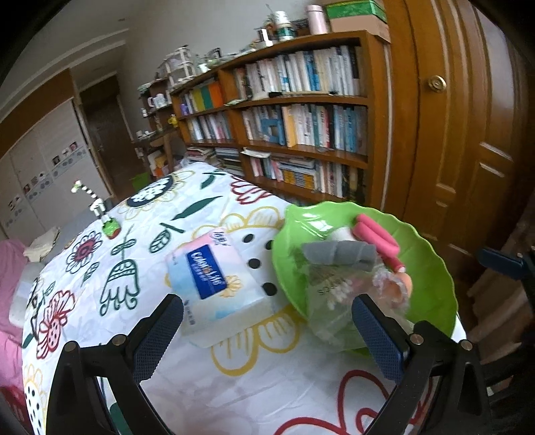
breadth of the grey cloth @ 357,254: 25 millimeters
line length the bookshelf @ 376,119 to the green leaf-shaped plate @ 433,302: 639 millimeters
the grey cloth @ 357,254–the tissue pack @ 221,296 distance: 136 millimeters
